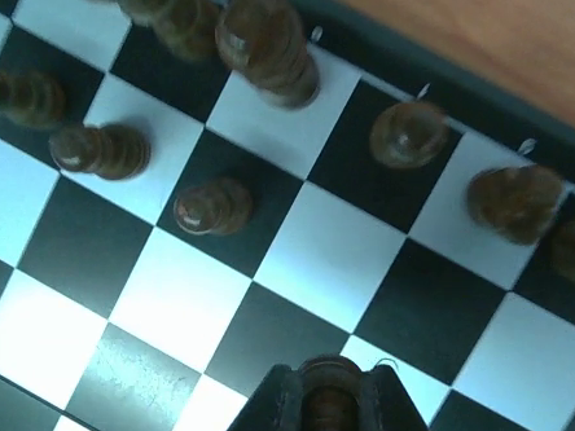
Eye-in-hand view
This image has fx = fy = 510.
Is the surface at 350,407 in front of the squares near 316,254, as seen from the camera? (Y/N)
Y.
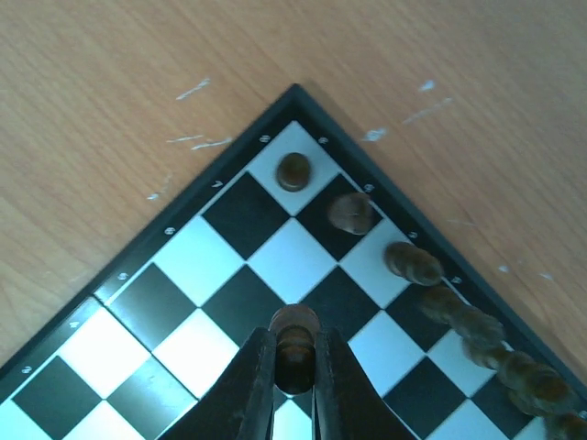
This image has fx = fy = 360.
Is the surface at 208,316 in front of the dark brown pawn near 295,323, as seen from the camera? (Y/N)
N.
